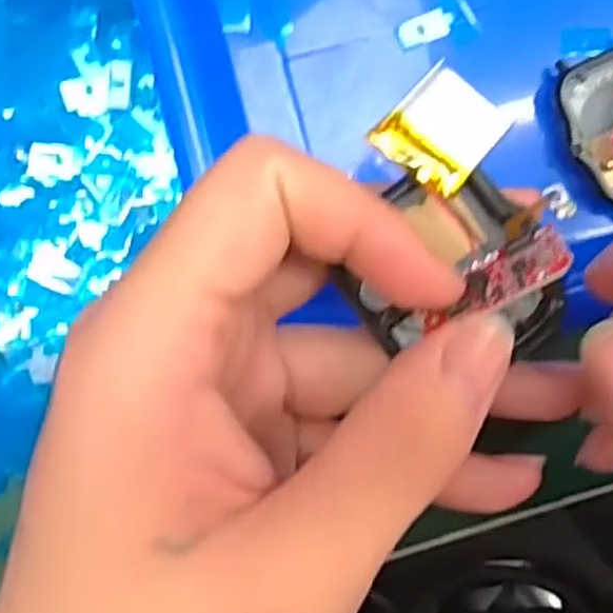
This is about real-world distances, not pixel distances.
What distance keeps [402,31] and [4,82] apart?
0.385ft

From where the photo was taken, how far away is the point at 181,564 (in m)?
0.129

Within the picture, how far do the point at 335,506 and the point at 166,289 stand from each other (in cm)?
4.5

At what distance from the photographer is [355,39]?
22.7 centimetres

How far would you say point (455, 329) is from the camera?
14.1 centimetres

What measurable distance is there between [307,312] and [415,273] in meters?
0.036

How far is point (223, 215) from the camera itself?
0.134 m

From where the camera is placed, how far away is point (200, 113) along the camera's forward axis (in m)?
0.203

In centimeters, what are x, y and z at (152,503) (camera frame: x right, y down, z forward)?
(-2.4, 3.0, 12.7)

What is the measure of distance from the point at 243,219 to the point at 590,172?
5.02 inches

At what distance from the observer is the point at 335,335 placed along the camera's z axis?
0.563 feet

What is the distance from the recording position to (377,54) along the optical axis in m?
0.226

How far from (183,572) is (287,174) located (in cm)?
6.6

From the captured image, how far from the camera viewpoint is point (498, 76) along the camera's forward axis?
224 mm

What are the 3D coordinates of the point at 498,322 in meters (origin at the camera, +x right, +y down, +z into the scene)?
(0.034, 0.003, 0.141)

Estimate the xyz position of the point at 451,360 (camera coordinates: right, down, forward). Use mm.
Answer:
(26, 9, 139)

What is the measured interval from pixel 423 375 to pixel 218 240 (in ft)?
0.139

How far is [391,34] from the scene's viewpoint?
0.743 ft
